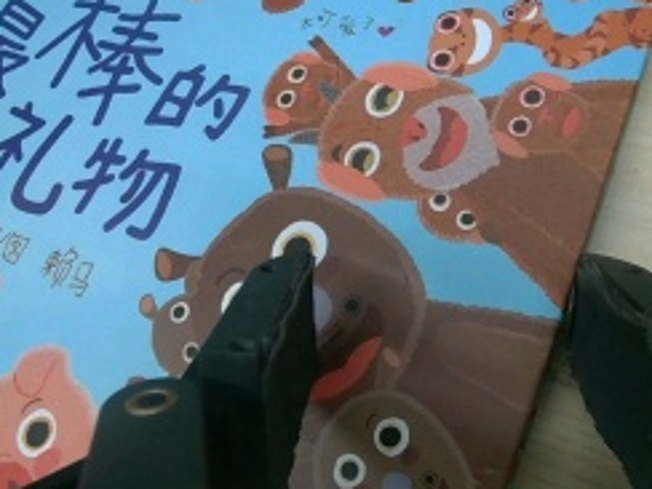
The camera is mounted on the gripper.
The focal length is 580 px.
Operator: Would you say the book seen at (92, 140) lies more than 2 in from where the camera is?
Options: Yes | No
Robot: Yes
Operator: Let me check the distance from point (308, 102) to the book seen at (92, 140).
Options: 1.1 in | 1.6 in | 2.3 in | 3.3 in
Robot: 2.3 in
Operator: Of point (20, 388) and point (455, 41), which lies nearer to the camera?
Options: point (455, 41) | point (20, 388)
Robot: point (455, 41)
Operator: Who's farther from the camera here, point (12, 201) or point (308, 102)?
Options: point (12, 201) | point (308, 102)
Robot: point (12, 201)
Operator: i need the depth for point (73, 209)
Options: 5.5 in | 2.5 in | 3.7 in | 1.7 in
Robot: 5.5 in
